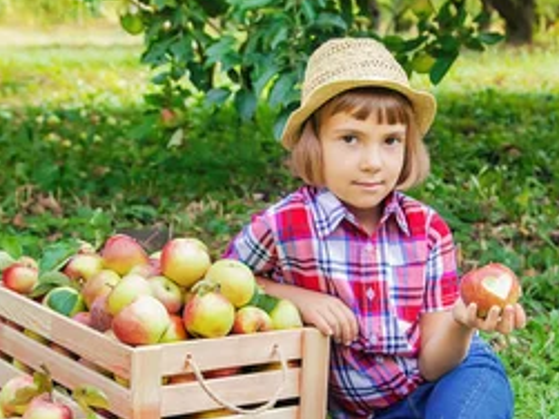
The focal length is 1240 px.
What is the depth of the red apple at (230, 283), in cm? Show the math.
Opposite edges: (212, 263), (253, 298)
True size: about 12.2 cm
Size in the image = sqrt((253 - 212)^2 + (298 - 263)^2) = 54 px
Distance = focal length * true size / size in the image = 1240 * 12.2 / 54 = 280.1 cm
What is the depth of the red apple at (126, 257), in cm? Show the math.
Opposite edges: (99, 254), (148, 254)
True size: about 12.2 cm
Size in the image = 148 - 99 = 49 px
Distance = focal length * true size / size in the image = 1240 * 12.2 / 49 = 308.7 cm
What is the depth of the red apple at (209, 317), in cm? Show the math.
Opposite edges: (183, 314), (236, 314)
True size: about 11.8 cm
Size in the image = 236 - 183 = 53 px
Distance = focal length * true size / size in the image = 1240 * 11.8 / 53 = 276.1 cm
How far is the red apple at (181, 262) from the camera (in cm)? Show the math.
Opposite edges: (159, 263), (211, 263)
True size: about 12.5 cm
Size in the image = 211 - 159 = 52 px
Distance = focal length * true size / size in the image = 1240 * 12.5 / 52 = 298.1 cm
